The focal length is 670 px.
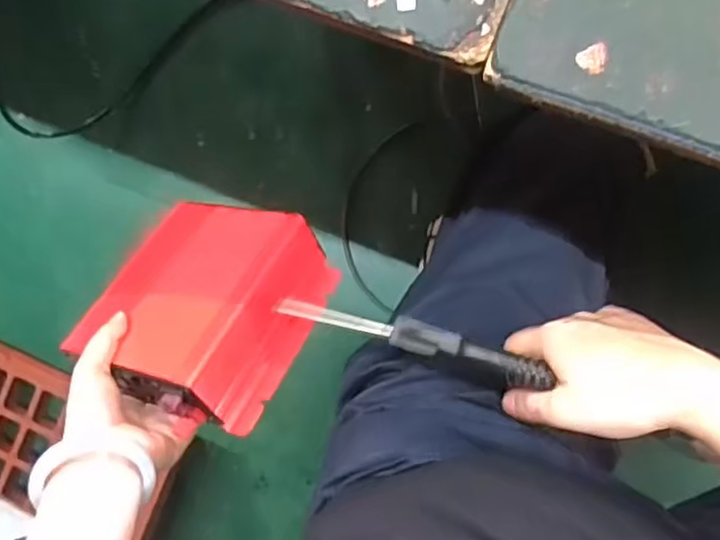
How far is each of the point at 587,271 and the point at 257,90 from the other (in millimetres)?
711

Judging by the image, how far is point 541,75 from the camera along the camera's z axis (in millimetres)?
316

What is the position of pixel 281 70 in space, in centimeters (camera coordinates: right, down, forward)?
(-12.3, -31.5, 107.0)

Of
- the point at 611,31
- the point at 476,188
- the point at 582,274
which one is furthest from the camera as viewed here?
the point at 476,188

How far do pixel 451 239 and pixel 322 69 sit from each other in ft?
1.856

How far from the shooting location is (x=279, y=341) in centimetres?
54.4

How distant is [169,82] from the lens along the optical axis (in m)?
1.119

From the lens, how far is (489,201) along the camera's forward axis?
1.919 ft

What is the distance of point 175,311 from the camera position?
1.730 feet

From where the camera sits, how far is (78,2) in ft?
3.551

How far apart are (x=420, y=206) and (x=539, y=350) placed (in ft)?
2.174

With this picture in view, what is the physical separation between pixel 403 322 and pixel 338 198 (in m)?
0.663

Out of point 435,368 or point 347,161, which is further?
point 347,161

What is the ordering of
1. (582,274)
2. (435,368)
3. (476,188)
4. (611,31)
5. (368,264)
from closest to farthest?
(611,31) < (435,368) < (582,274) < (476,188) < (368,264)

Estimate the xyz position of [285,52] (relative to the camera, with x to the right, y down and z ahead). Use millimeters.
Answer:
(-117, -343, 1064)

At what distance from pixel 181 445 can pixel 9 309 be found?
30.19 inches

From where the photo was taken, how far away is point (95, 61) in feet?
3.647

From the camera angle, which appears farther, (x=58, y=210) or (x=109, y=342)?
(x=58, y=210)

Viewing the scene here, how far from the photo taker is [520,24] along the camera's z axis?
319 mm

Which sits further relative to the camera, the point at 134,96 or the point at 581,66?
the point at 134,96

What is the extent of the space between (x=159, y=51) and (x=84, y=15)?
0.123 m

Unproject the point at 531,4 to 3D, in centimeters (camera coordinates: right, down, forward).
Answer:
(8.2, -12.7, 31.9)

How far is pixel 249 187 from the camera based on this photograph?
3.539 feet
